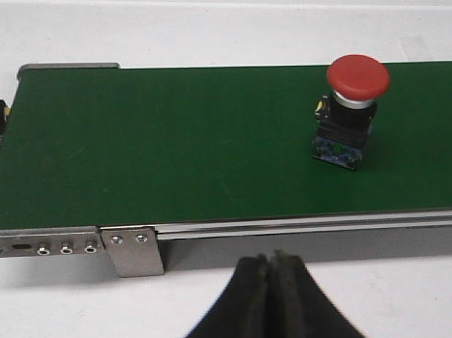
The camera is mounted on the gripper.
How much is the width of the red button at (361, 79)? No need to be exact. 0.04 m.
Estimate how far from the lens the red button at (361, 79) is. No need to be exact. 0.30 m.
